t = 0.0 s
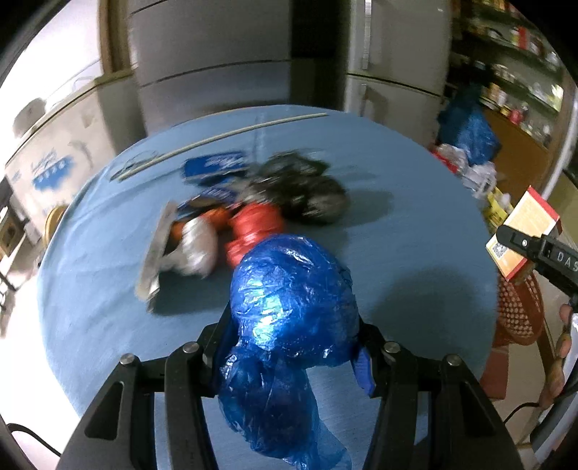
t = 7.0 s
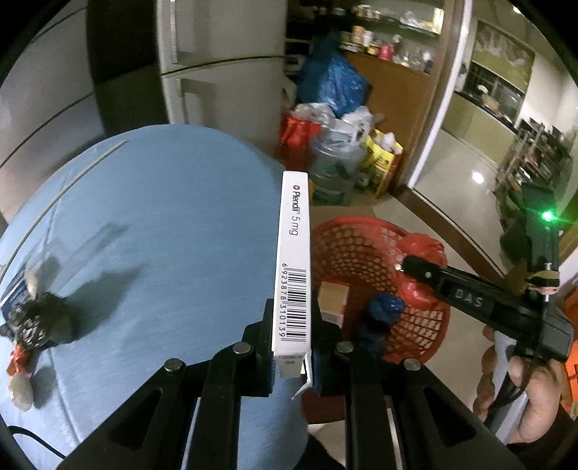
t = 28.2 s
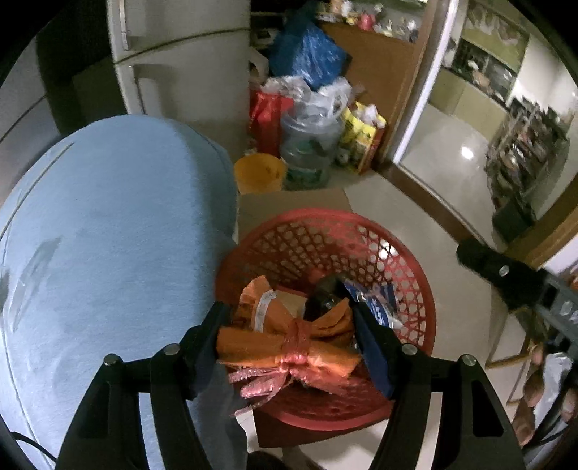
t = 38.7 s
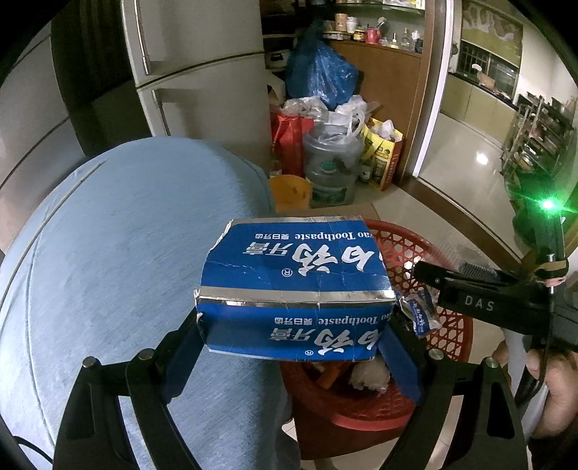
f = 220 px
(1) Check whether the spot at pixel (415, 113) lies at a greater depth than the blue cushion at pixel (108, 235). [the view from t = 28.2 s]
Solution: Yes
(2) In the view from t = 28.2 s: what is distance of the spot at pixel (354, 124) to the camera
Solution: The camera is 37.7 inches from the spot at pixel (354, 124).
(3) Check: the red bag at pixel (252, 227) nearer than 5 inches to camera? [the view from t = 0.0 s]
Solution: No
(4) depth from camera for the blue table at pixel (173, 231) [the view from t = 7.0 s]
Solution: Its depth is about 9.8 inches.
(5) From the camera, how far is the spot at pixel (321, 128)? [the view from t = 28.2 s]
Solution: It's roughly 33.0 inches from the lens.
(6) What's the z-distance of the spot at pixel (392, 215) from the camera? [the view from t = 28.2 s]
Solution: About 40.5 inches from the camera.
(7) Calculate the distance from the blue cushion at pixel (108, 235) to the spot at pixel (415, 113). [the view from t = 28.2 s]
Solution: My estimate is 53.1 inches.
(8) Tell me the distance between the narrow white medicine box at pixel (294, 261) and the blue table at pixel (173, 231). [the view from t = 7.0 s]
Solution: Looks like 8.2 inches.
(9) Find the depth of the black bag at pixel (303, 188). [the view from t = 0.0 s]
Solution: Estimated at 9.9 inches.
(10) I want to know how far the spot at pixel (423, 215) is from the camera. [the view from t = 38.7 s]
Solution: Approximately 41.5 inches.
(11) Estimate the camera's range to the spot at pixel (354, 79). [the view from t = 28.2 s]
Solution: Depth: 35.7 inches.
